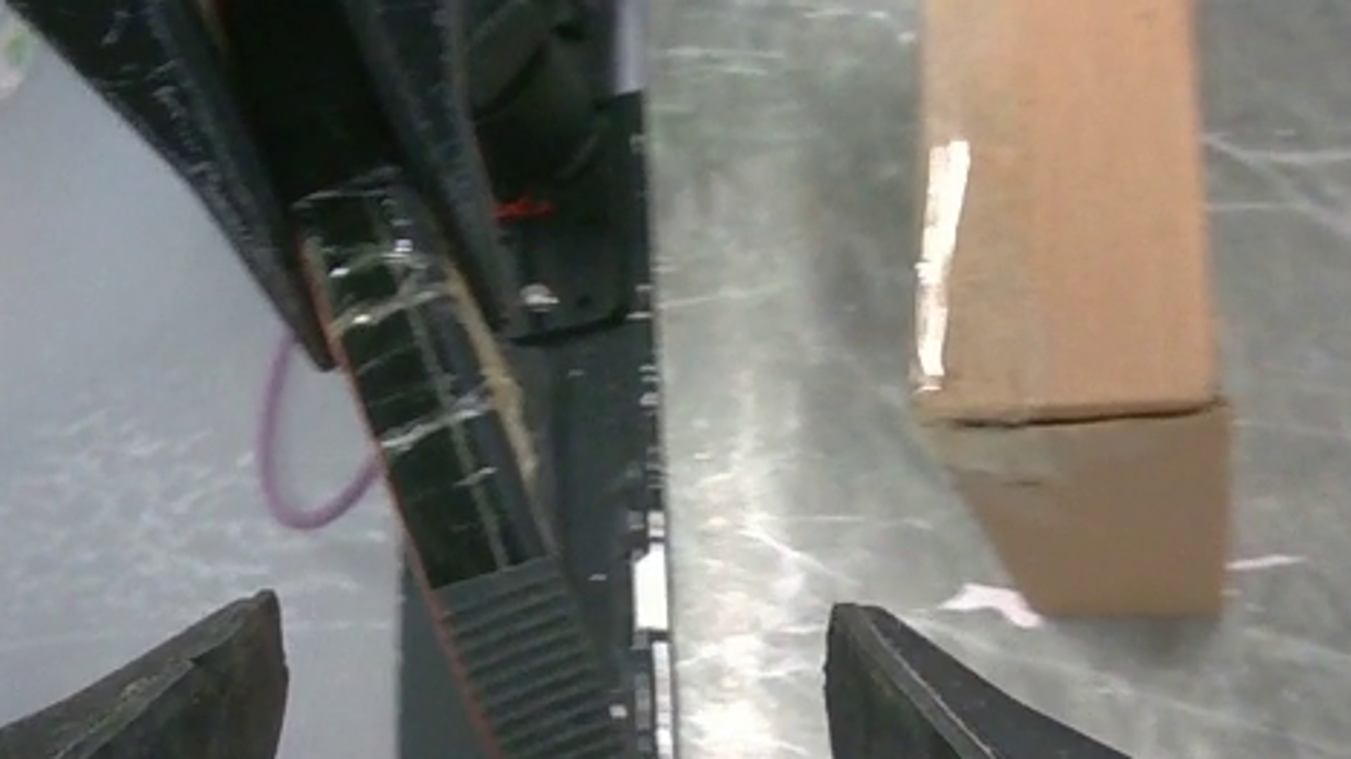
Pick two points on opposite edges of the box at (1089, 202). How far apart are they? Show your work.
True size: about 5.8 cm
Edges: (925, 202), (1205, 202)
Size in the image = 1205 - 925 = 280 px
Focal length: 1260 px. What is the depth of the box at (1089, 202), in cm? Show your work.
Distance = focal length * true size / size in the image = 1260 * 5.8 / 280 = 26.1 cm
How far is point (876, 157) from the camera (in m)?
0.511
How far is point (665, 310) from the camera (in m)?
0.528
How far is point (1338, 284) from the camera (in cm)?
42.2
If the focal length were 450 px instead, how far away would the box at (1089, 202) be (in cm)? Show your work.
Distance = focal length * true size / size in the image = 450 * 5.8 / 280 = 9.3 cm
